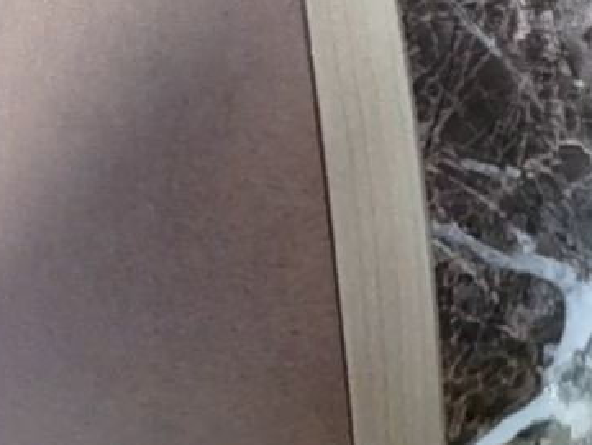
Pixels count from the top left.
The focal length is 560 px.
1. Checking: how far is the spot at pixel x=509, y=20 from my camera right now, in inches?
4.8 inches
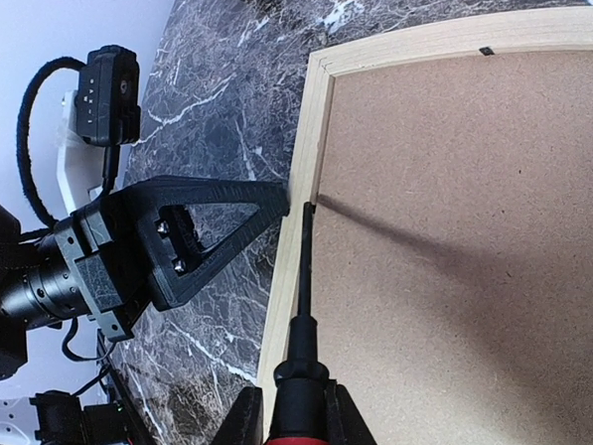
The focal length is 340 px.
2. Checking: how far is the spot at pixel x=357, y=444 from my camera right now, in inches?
2.4 inches
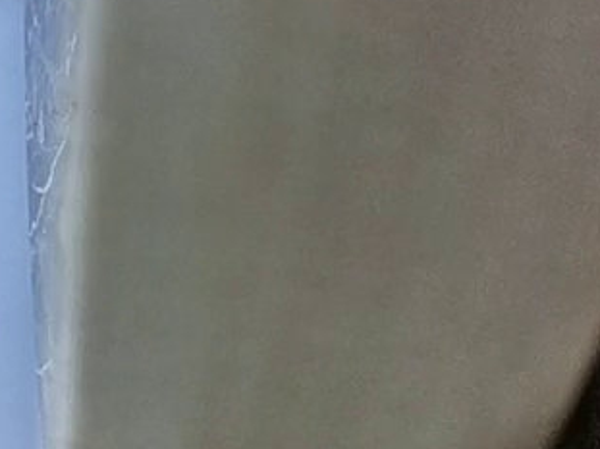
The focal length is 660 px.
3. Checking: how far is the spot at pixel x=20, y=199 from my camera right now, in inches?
30.5 inches
